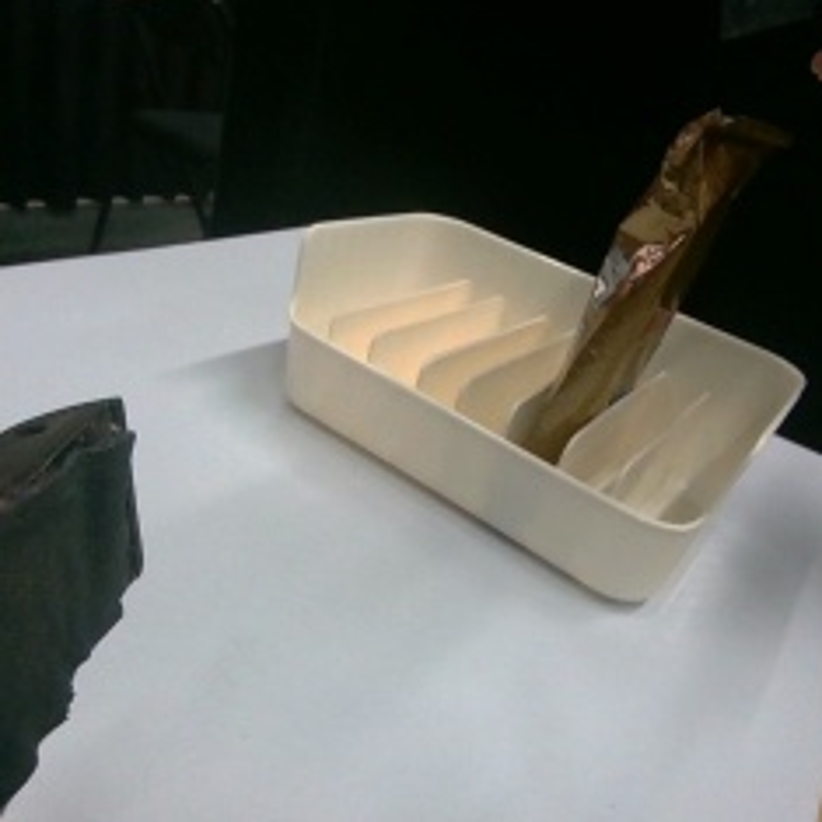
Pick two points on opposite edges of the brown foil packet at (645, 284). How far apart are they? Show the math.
Actual size ≈ 3.7 cm
Opposite edges: (605, 259), (676, 304)
Size in pixels = √((676 − 605)² + (304 − 259)²) = 84 px
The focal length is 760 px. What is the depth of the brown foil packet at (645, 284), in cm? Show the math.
Depth = focal length × actual size / size in pixels = 760 × 3.7 / 84 = 33.5 cm
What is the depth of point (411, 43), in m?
1.256
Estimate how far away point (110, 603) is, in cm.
8.1
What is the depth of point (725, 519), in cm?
41.6
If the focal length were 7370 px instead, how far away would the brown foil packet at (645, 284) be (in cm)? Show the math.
Depth = focal length × actual size / size in pixels = 7370 × 3.7 / 84 = 324.6 cm
